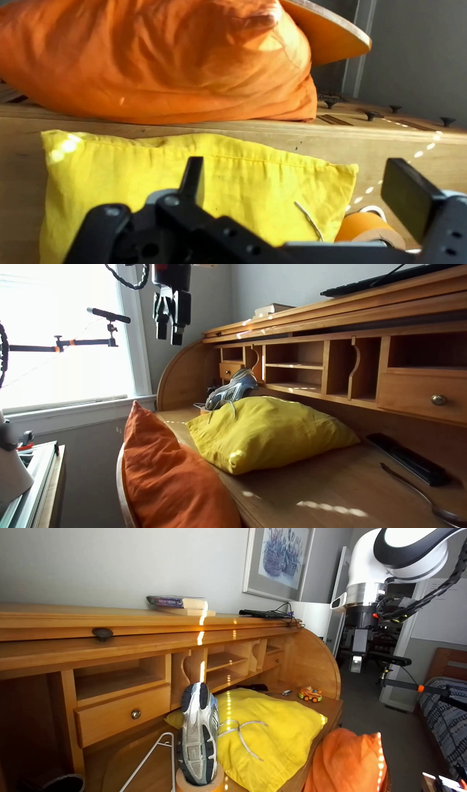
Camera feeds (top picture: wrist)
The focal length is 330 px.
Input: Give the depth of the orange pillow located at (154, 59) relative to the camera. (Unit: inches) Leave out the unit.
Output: 13
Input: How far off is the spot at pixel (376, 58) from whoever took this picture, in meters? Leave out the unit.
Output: 1.13
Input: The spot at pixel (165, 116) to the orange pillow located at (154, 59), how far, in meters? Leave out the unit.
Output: 0.11
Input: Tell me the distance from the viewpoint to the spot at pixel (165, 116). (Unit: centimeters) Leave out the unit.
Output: 44
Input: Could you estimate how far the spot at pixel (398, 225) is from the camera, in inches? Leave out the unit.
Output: 23
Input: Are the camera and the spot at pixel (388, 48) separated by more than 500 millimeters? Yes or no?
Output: Yes.
